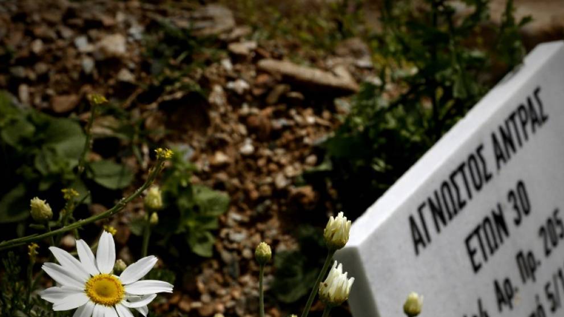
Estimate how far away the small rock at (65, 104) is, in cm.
233.6
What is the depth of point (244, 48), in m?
2.64
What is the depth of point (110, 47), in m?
2.50
